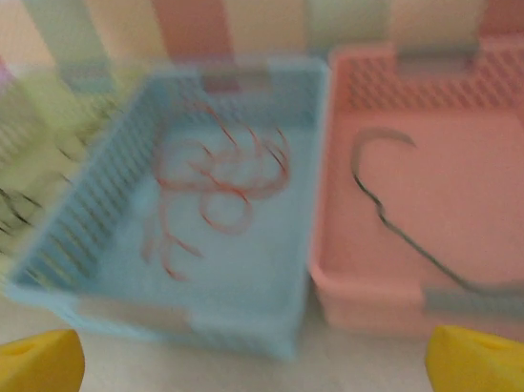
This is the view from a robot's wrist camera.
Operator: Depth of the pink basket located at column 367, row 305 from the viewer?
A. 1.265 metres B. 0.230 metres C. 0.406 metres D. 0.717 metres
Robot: B.
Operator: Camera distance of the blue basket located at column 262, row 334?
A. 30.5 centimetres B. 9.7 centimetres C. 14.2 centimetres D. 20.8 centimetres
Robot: D.
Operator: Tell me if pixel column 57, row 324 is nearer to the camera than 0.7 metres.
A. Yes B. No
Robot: A.
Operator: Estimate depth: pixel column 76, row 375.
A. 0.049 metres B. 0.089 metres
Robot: B.
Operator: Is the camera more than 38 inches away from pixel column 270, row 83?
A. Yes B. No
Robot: B.
